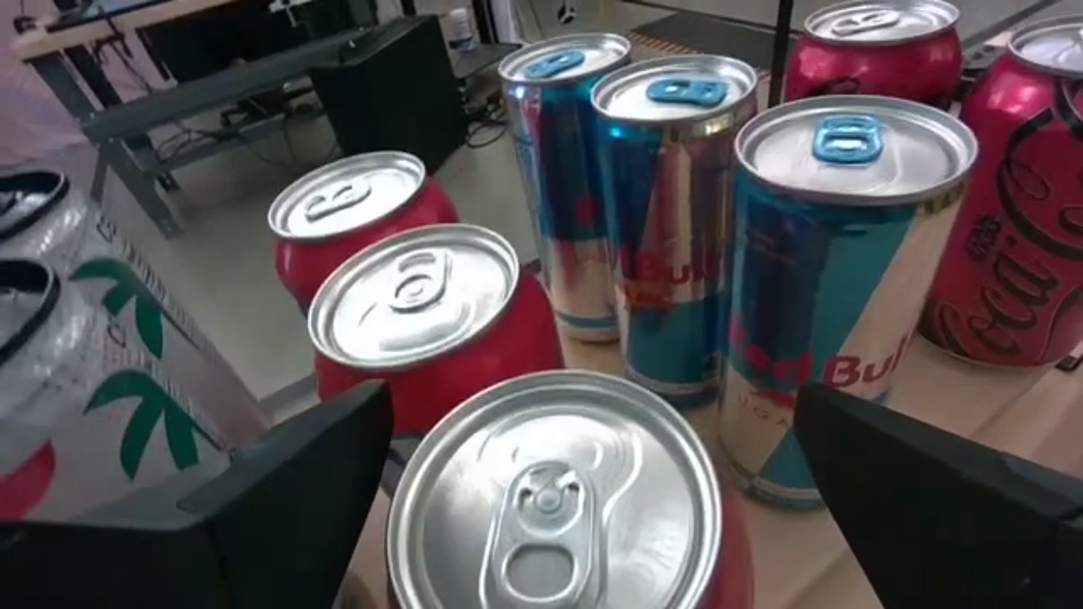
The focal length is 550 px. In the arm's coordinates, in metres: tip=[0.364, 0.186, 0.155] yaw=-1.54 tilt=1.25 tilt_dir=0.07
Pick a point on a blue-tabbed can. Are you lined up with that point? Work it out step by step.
Blue-tabbed can: pixel (855, 161)
Spot straight below the gripper: (597, 404)
Gap right in the image ≈ 0.065 m
Gap up in the image ≈ 0.046 m
Image right, in the arm's axes = (cos(yaw), sin(yaw)) = (cos(-1.54), sin(-1.54)) = (0.031, -1.000)
Image up, in the arm's axes = (-sin(yaw), cos(yaw)) = (1.000, 0.031)
Move = gap right * image right + gap up * image up = 0.065 * (0.031, -1.000) + 0.046 * (1.000, 0.031) = (0.048, -0.064) m
New position = tip + move = (0.364, 0.186) + (0.048, -0.064) = (0.412, 0.122) m
Distance to move = sqrt(0.048^2 + (-0.064)^2) = 0.080 m
Lined up (within 0.02 m)? 0.080 >= 0.02, so no
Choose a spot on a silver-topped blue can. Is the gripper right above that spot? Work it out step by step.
Silver-topped blue can: pixel (550, 73)
Spot straight below the gripper: (597, 404)
Gap right in the image ≈ -0.005 m
Gap up in the image ≈ 0.141 m
Image right, in the arm's axes = (cos(yaw), sin(yaw)) = (cos(-1.54), sin(-1.54)) = (0.031, -1.000)
Image up, in the arm's axes = (-sin(yaw), cos(yaw)) = (1.000, 0.031)
Move = gap right * image right + gap up * image up = -0.005 * (0.031, -1.000) + 0.141 * (1.000, 0.031) = (0.141, 0.009) m
New position = tip + move = (0.364, 0.186) + (0.141, 0.009) = (0.505, 0.195) m
Distance to move = sqrt(0.141^2 + 0.009^2) = 0.141 m
Lined up (within 0.02 m)? 0.141 >= 0.02, so no
